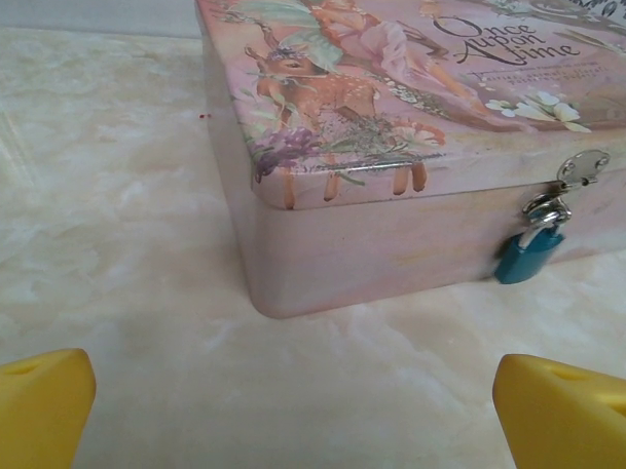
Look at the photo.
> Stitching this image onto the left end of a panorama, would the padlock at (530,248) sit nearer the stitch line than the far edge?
Yes
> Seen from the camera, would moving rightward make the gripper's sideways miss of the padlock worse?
No
